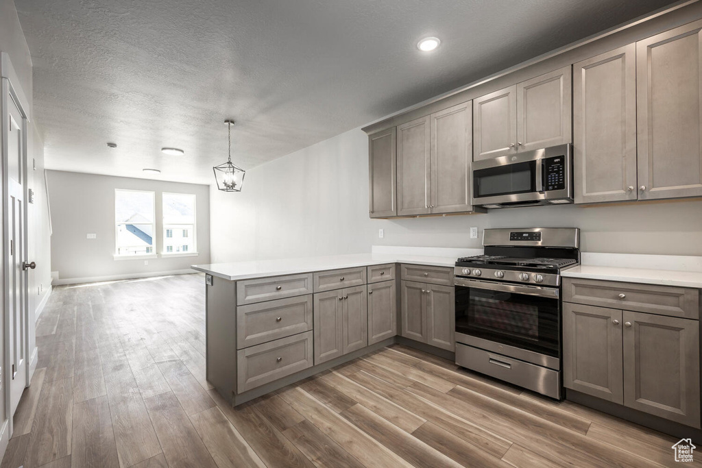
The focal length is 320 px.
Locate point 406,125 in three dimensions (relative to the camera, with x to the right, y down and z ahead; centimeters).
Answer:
(58, -115, 334)

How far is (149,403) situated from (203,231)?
775cm

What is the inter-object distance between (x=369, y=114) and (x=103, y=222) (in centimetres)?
744

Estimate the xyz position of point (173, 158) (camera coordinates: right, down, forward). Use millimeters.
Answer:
(-3439, -1458, 6113)

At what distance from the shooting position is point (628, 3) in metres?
2.07

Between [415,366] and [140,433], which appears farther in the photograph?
[415,366]

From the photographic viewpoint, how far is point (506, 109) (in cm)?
258

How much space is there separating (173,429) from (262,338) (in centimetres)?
71

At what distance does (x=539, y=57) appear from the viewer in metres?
2.67

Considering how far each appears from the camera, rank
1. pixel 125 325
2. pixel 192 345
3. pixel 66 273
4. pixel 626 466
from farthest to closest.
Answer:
pixel 66 273
pixel 125 325
pixel 192 345
pixel 626 466

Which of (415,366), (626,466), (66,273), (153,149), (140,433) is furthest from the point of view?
(66,273)

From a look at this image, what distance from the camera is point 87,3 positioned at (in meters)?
2.01

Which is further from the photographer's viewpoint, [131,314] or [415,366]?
[131,314]

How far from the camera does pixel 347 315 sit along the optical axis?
280 cm

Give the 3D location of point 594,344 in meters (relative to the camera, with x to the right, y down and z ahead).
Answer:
(1.56, 0.71, 2.02)

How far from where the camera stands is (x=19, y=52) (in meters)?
2.20

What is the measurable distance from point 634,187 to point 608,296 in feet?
2.36

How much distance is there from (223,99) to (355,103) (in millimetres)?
1446

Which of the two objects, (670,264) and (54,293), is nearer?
(670,264)

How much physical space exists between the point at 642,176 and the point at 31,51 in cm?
455

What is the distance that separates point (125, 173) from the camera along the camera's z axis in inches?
296

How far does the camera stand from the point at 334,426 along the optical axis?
1929 millimetres

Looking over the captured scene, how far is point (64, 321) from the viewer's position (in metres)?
4.30
